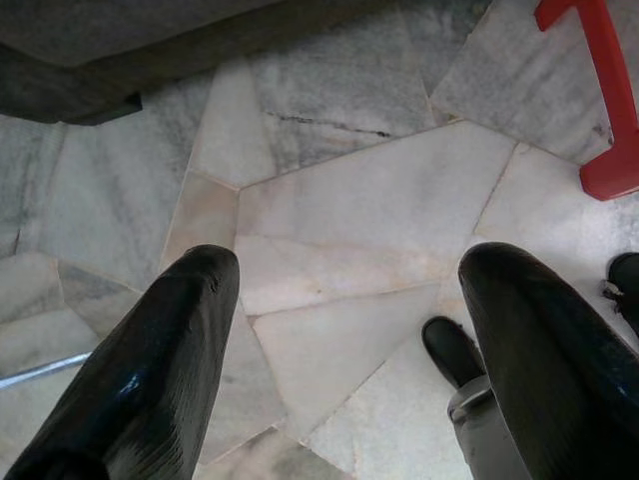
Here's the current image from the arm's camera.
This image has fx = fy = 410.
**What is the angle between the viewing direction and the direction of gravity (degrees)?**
12

